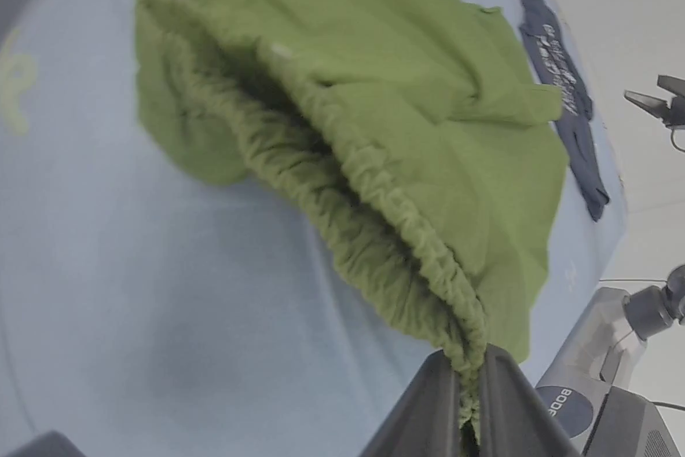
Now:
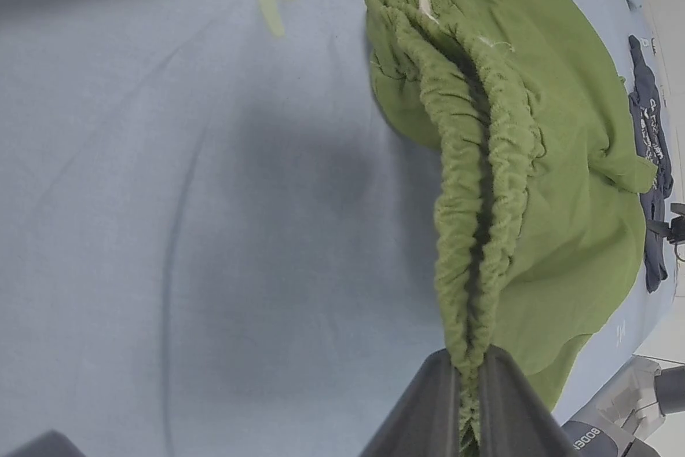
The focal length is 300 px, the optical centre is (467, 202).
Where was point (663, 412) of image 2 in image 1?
[643, 337]
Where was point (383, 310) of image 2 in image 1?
[218, 380]
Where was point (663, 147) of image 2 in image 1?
[574, 72]
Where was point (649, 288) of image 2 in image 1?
[594, 217]
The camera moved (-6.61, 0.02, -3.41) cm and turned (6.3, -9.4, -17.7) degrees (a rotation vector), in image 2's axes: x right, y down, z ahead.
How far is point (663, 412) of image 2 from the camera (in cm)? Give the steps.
Same point in image 1: (643, 337)
Lens distortion: too large to triangulate
Depth by eye ≈ 39.9 cm
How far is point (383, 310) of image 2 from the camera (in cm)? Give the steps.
Same point in image 1: (218, 380)
Lens distortion: too large to triangulate
Depth by eye ≈ 13.2 cm
